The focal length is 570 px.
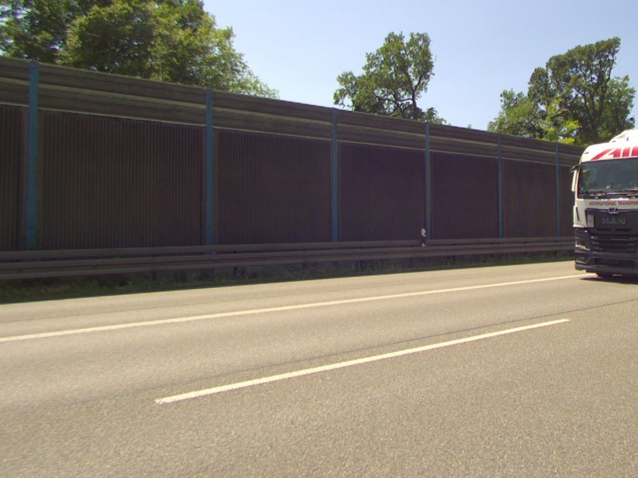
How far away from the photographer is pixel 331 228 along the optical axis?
697 inches

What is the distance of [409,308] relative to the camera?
9.52 metres

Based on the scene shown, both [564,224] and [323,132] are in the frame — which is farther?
[564,224]

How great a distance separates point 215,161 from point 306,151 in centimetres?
283

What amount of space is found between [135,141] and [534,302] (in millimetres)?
10104

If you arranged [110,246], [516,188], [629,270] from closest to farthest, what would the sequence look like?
[629,270] → [110,246] → [516,188]

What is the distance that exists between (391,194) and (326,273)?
4737mm

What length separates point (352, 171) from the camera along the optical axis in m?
18.1

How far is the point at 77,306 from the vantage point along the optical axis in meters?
10.4

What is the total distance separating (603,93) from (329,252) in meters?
70.1

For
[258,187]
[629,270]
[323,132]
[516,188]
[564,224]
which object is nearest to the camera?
[629,270]

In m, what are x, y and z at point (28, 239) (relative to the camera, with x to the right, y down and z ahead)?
(-6.24, -0.02, 13.42)

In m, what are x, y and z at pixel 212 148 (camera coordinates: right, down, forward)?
(-2.79, -2.34, 15.70)

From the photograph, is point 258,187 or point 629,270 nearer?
point 629,270

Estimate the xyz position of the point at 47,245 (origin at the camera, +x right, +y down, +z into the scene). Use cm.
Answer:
(-591, 12, 1357)

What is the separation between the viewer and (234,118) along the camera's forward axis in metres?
16.1

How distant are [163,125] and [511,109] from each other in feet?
220

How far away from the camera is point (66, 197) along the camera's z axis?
13775mm

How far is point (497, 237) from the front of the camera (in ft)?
66.3

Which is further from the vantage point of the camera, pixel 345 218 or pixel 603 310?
pixel 345 218

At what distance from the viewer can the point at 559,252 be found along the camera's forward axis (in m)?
21.7

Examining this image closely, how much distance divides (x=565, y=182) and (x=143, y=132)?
712 inches

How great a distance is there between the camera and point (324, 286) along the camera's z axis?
12.9m
